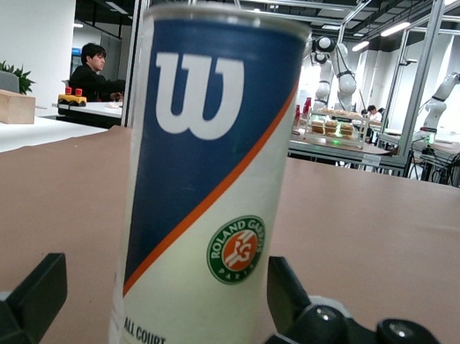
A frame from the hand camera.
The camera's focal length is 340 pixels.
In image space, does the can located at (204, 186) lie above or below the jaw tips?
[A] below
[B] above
B

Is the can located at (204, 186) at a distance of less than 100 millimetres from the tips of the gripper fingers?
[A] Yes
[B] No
A

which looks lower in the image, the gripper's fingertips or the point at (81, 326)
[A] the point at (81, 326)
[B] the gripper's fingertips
A

